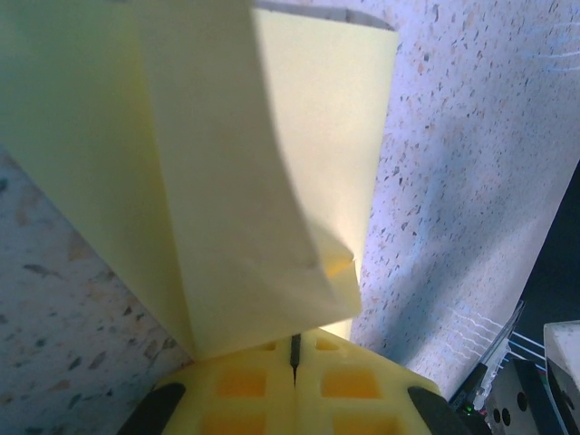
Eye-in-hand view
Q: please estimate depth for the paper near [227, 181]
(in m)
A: I'd estimate 0.059 m.
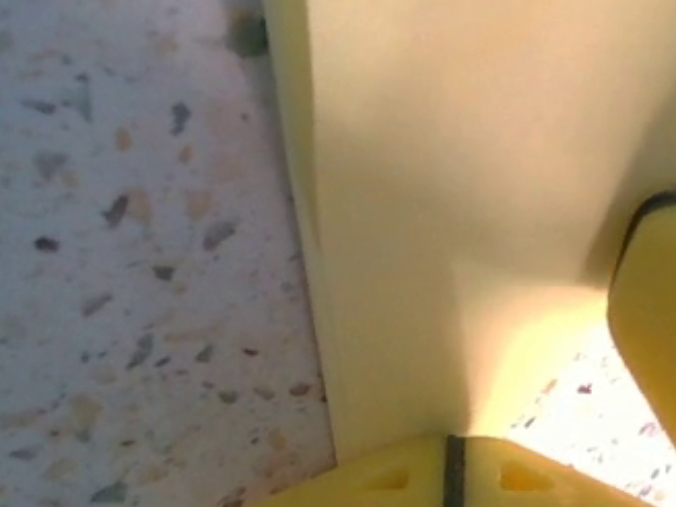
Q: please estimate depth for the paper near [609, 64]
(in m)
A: I'd estimate 0.067 m.
